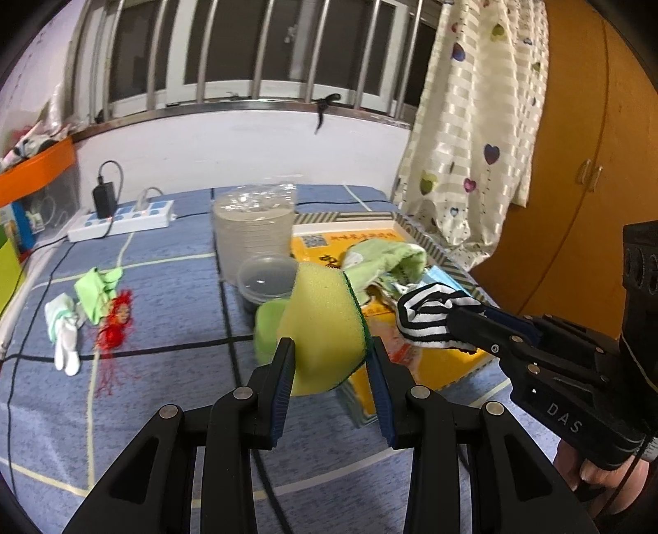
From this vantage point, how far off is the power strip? about 382mm
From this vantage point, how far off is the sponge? about 105mm
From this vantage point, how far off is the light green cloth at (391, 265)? about 268mm
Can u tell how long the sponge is about 61mm
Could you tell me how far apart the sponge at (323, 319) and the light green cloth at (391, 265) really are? about 181mm
